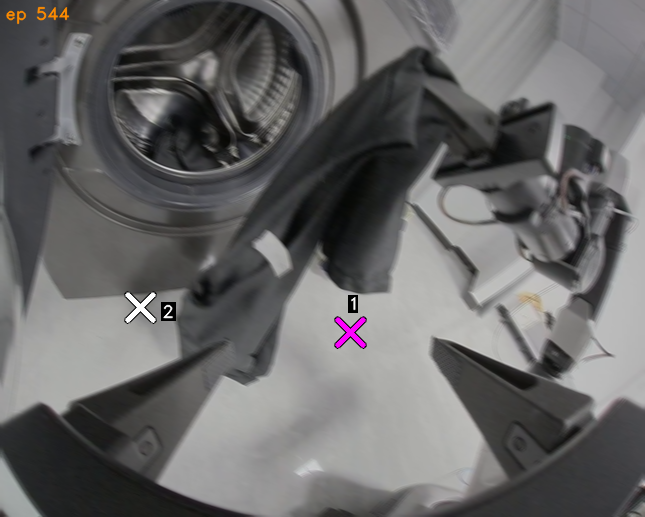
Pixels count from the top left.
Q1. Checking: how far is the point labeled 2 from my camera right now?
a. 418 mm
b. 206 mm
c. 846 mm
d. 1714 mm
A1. a.

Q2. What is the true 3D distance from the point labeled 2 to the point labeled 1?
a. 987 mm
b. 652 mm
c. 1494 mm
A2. b.

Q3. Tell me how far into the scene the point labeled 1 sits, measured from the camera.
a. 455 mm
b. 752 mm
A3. b.

